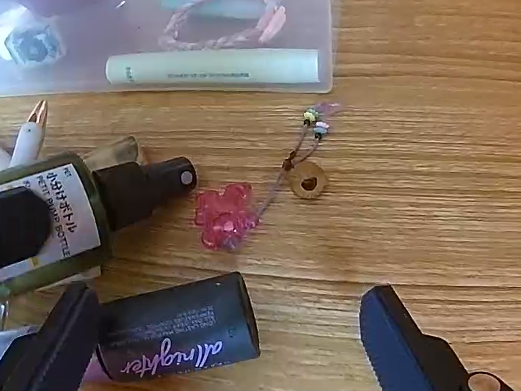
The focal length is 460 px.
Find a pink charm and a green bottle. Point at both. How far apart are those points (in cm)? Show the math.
Pink charm: pixel (225, 214), depth ~ 16.3 cm
Green bottle: pixel (90, 205), depth ~ 13.4 cm
Difference across the image ~ 4.1 cm
Depth difference = 16.3 - 13.4 = 2.9 cm
Straight-line distance = sqrt(difference across the image**2 + depth difference**2) = sqrt(4.1**2 + 2.9**2) = 5.0 cm
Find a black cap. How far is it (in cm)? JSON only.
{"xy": [131, 188], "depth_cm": 15.2}
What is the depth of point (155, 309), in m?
0.12
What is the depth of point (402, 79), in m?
0.19
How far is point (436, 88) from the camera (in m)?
0.19
